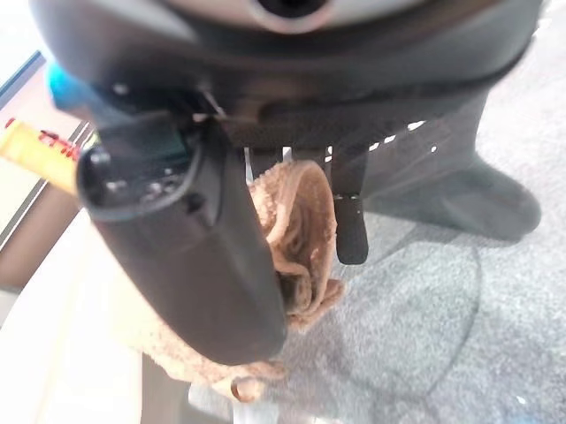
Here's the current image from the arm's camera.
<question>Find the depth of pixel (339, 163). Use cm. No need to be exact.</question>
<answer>Close to 11 cm.</answer>
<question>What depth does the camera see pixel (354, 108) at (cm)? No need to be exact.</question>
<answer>Roughly 6 cm.</answer>
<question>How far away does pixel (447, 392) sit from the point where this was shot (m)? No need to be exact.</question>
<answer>0.36 m from the camera.</answer>
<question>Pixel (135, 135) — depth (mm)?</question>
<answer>Somewhere near 52 mm.</answer>
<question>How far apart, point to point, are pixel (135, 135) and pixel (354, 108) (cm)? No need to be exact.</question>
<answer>Straight line: 5 cm.</answer>
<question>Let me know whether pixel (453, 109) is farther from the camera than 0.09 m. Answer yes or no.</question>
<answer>no</answer>
